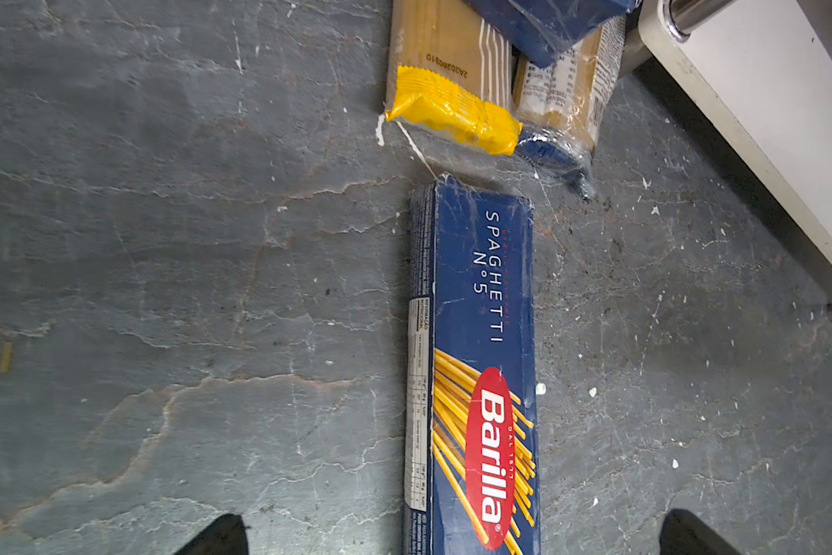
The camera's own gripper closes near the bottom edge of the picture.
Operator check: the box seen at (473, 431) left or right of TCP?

right

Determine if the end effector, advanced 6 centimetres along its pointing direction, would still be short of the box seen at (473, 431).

yes

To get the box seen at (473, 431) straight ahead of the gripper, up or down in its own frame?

down

